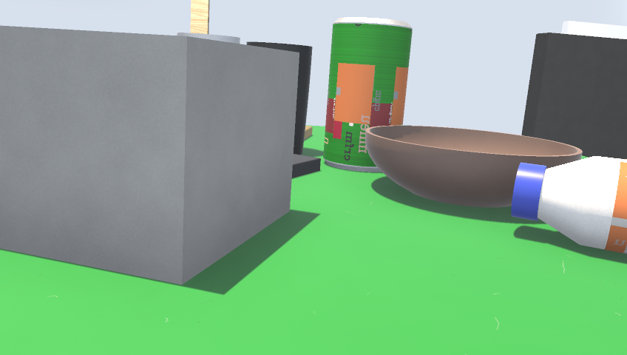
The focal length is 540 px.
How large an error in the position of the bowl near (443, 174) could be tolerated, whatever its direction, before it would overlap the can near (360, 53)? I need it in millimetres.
5

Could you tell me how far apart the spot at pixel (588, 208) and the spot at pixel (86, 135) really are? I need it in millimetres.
226

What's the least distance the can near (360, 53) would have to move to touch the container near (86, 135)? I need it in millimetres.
143

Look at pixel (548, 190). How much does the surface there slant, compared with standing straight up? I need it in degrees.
17

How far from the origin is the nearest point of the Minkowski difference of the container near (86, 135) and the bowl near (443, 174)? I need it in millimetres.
71

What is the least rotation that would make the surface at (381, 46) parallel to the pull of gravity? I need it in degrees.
0

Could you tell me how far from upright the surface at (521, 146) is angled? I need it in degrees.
11

